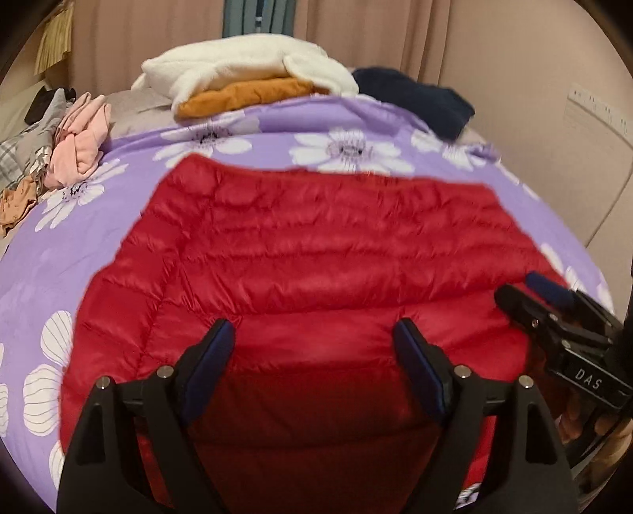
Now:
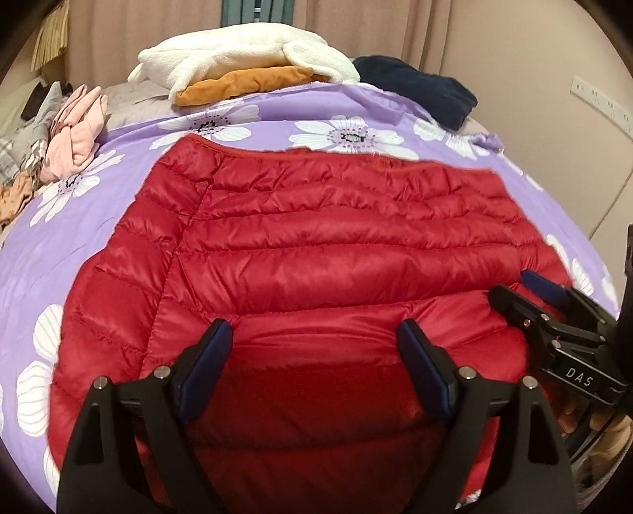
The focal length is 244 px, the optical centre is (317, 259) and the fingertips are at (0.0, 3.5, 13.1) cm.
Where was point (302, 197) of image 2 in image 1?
[297, 214]
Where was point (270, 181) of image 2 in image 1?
[268, 200]
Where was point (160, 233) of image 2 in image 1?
[163, 246]
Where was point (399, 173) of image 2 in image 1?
[391, 191]
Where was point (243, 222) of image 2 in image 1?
[243, 235]
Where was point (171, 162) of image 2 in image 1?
[174, 181]
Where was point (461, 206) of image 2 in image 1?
[452, 219]
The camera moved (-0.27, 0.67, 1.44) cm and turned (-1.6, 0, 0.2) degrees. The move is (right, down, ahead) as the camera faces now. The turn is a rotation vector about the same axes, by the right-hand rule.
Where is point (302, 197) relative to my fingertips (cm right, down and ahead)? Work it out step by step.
Match in image 1: (297, 214)
Lens distortion: too large to triangulate
Depth by eye ≈ 15.1 cm
Right of the camera ≈ -1.0 cm
Down from the camera ≈ -4.0 cm
From the fingertips = (right, down, depth) - fingertips = (-1.0, -4.0, 15.1) - (0.0, 3.5, 13.1) = (-1.0, -7.5, 2.0) cm
Between the fingers? no
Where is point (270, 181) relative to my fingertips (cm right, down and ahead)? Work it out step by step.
Match in image 1: (268, 200)
Lens distortion: too large to triangulate
Depth by eye ≈ 16.5 cm
Right of the camera ≈ -3.4 cm
Down from the camera ≈ -5.6 cm
From the fingertips = (right, down, depth) - fingertips = (-3.4, -5.6, 16.5) - (0.0, 3.5, 13.1) = (-3.4, -9.1, 3.4) cm
Between the fingers? no
